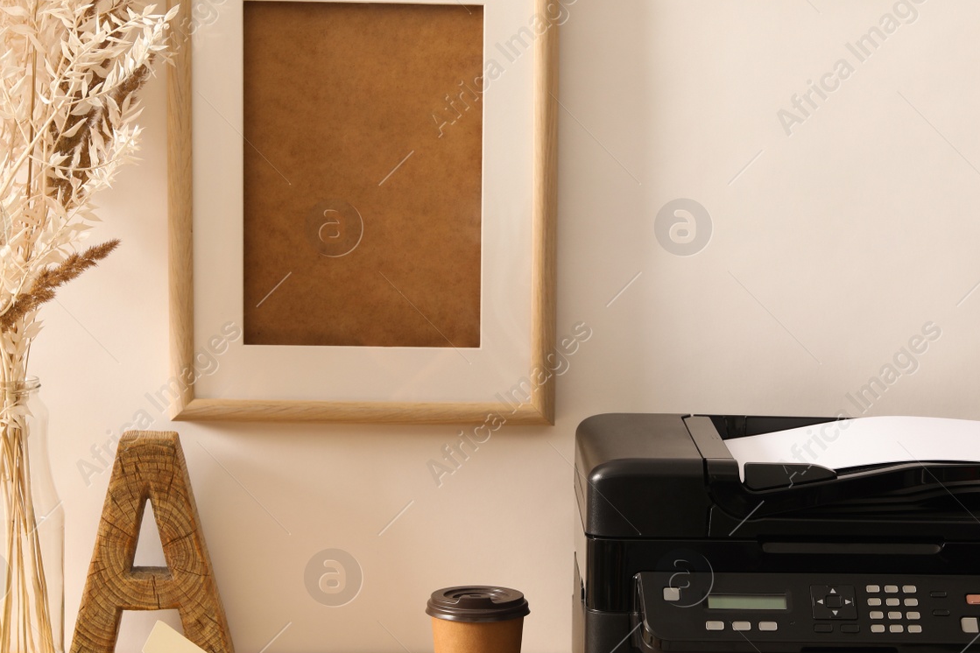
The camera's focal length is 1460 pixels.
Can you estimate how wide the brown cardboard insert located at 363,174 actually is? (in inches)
Probably around 9.2 inches.

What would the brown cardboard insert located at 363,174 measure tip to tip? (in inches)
Roughly 13.3 inches at its longest.

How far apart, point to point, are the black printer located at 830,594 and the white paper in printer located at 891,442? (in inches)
I get 5.7 inches.

